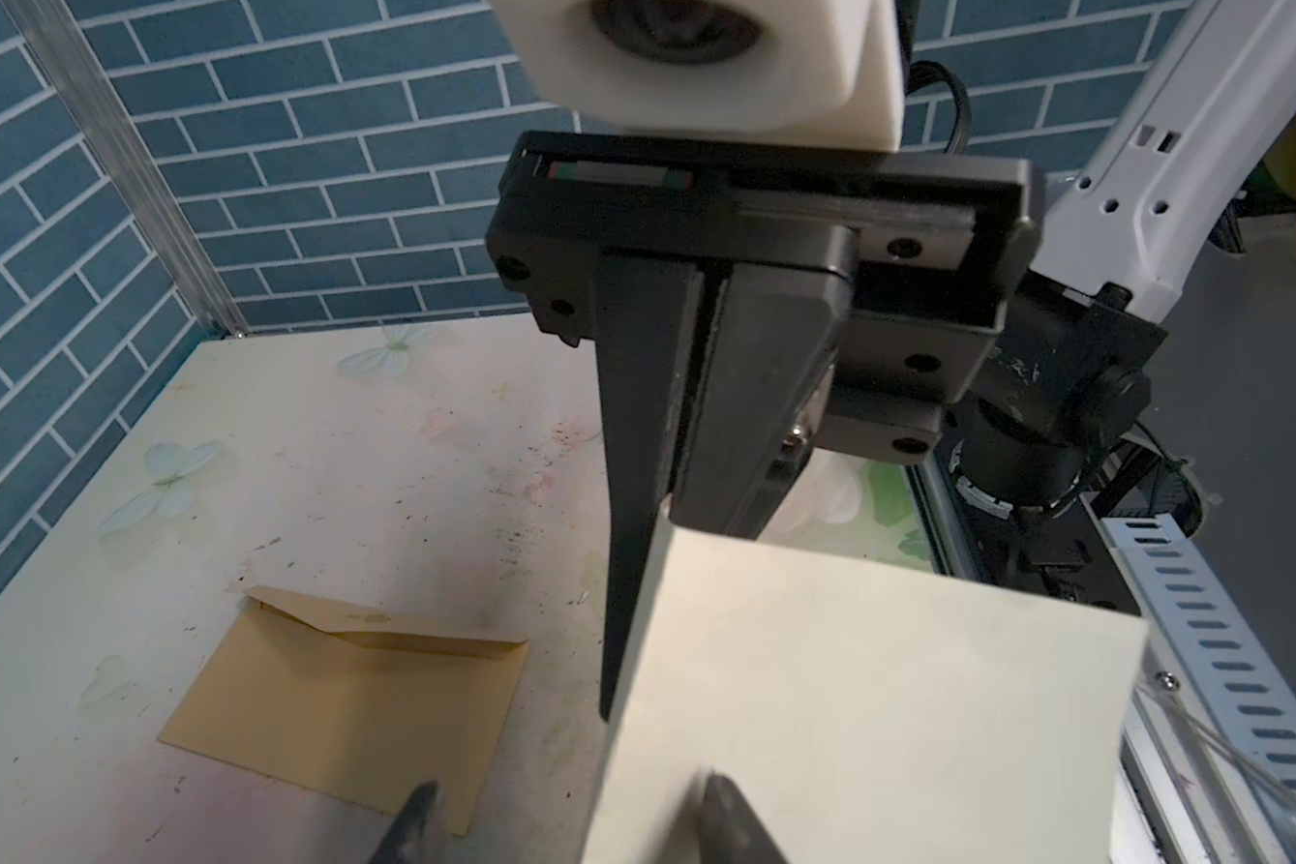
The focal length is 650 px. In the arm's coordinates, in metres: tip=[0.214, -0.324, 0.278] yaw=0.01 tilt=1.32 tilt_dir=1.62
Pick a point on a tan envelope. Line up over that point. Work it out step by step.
Tan envelope: at (346, 701)
Spot straight below the gripper: below the picture
Gap right in the picture: about -0.183 m
Gap up in the picture: about 0.170 m
Picture right, in the arm's axes = (cos(yaw), sin(yaw)) = (cos(0.01), sin(0.01)) = (1.000, 0.010)
Picture up, in the arm's axes = (-sin(yaw), cos(yaw)) = (-0.010, 1.000)
Move = gap right * picture right + gap up * picture up = -0.183 * (1.000, 0.010) + 0.170 * (-0.010, 1.000) = (-0.185, 0.168) m
Goal = tip + move = (0.214, -0.324) + (-0.185, 0.168) = (0.029, -0.156) m
Distance to move = sqrt((-0.185)^2 + 0.168^2) = 0.250 m
Lined up before moving (within 0.02 m)? 0.250 >= 0.02, so no
